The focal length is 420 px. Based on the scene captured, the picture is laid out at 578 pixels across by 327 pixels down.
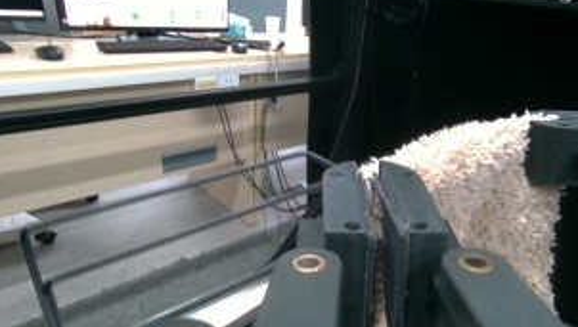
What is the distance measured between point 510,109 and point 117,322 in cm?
136.7

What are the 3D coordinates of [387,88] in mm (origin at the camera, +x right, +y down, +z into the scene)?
(356, -268, 1474)

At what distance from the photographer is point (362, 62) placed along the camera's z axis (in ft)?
4.581

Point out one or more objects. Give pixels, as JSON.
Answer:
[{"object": "towel", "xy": [475, 203]}]

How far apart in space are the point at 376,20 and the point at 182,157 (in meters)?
0.834

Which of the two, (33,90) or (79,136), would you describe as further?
(79,136)

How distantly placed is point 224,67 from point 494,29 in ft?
2.879

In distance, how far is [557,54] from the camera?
103.0 cm

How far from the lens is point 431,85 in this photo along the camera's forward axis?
1398 millimetres

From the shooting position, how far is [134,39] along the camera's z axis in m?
1.594

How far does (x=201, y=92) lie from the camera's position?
1.135 meters

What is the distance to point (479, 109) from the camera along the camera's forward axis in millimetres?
1267

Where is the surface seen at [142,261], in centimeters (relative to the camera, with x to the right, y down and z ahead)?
(-54.8, 37.0, 161.1)

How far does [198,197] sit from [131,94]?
2.733ft

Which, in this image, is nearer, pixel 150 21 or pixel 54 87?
pixel 54 87

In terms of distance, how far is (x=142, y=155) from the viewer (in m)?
1.463

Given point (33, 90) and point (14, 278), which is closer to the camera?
point (33, 90)

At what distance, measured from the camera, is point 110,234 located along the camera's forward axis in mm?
1756
